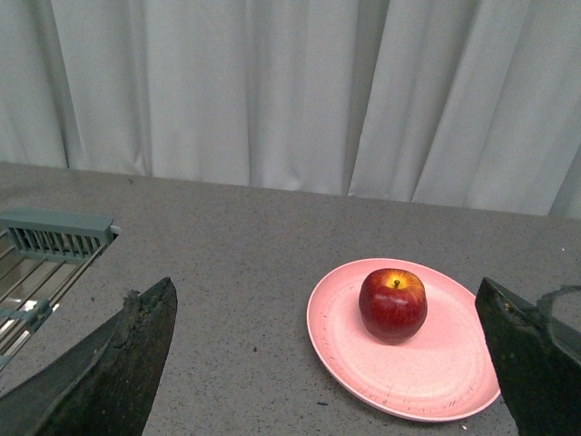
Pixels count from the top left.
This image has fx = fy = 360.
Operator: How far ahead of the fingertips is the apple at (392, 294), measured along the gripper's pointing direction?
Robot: 22.3cm.
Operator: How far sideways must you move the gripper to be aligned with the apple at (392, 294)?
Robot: Right by 10.2cm.
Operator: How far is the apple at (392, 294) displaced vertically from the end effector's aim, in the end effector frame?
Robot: Down by 19.8cm.
